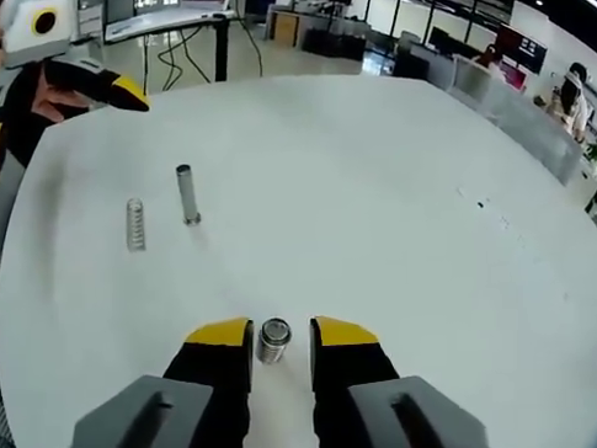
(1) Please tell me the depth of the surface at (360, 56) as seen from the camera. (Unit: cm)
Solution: Around 429.5 cm.
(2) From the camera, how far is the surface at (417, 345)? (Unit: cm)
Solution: Around 17.2 cm.
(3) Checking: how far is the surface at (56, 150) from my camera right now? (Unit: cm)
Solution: Looks like 25.8 cm.
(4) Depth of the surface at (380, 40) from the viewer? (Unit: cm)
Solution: 435.0 cm from the camera.
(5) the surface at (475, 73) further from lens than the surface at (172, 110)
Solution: Yes.
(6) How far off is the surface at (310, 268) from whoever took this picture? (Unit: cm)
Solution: Approximately 20.7 cm.
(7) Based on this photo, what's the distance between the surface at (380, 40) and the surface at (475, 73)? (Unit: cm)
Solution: Just about 376.6 cm.
